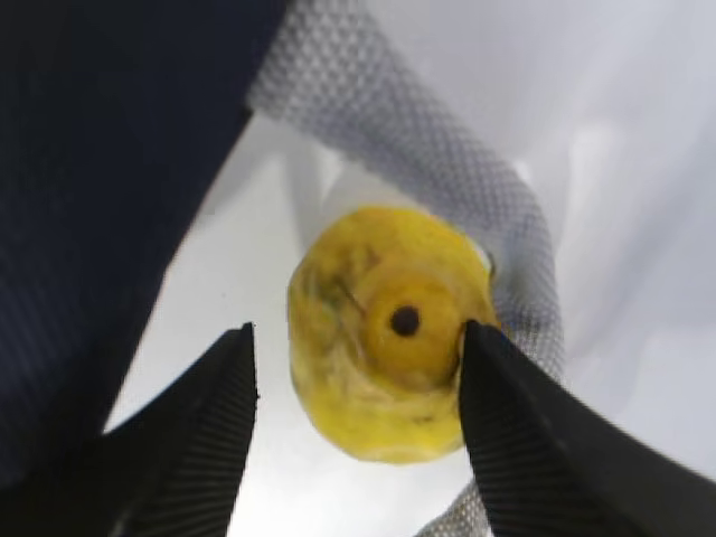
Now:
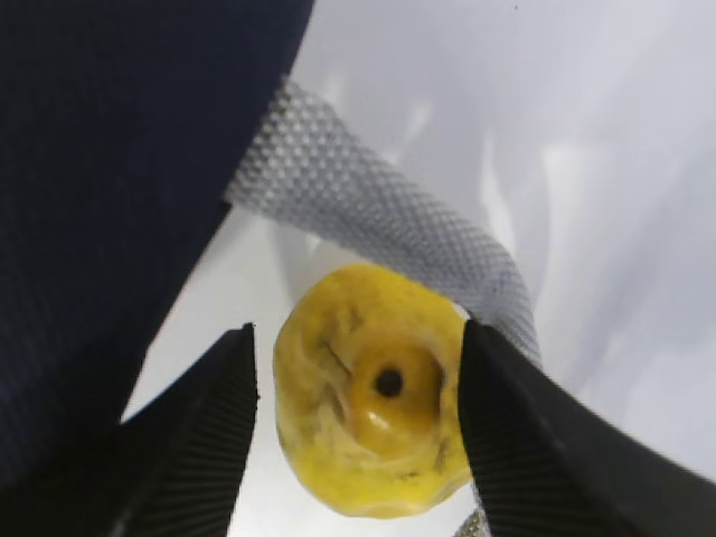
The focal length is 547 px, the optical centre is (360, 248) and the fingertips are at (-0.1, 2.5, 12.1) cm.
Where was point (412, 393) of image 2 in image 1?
[429, 333]
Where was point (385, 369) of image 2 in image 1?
[401, 307]
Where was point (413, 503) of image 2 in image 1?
[428, 449]
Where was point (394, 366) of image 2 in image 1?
[411, 305]
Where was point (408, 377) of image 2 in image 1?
[426, 317]
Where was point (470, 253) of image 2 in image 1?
[497, 190]
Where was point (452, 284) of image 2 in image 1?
[476, 224]
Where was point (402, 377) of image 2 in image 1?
[419, 316]
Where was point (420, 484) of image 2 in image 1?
[435, 430]
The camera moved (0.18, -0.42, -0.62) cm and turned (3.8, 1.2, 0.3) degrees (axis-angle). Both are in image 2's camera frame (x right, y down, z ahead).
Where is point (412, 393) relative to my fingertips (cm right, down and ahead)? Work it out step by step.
Match in image 1: (429, 333)
Lens distortion: small, but there's too little parallax to triangulate reliably
Estimated depth ≈ 12.5 cm
Right of the camera = (x - centre x) × depth / focal length = (412 - 360) × 12.5 / 547 = 1.2 cm
Down from the camera = (y - centre y) × depth / focal length = (393 - 248) × 12.5 / 547 = 3.3 cm
From the fingertips = (right, down, depth) - fingertips = (1.2, 3.3, 12.5) - (-0.1, 2.5, 12.1) = (1.3, 0.8, 0.4) cm
Would closing now pinch that exact spot? yes
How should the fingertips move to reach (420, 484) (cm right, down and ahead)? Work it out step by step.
Match in image 1: (435, 430)
Lens distortion: small, but there's too little parallax to triangulate reliably
Estimated depth ≈ 13.1 cm
Right of the camera = (x - centre x) × depth / focal length = (420 - 360) × 13.1 / 547 = 1.4 cm
Down from the camera = (y - centre y) × depth / focal length = (484 - 248) × 13.1 / 547 = 5.7 cm
From the fingertips = (right, down, depth) - fingertips = (1.4, 5.7, 13.1) - (-0.1, 2.5, 12.1) = (1.5, 3.2, 1.0) cm
Would closing now pinch that exact spot? no
